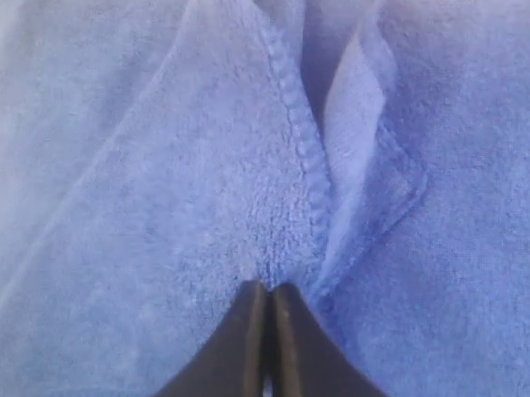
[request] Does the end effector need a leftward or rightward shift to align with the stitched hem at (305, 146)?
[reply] right
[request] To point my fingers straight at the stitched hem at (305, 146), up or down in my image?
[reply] up
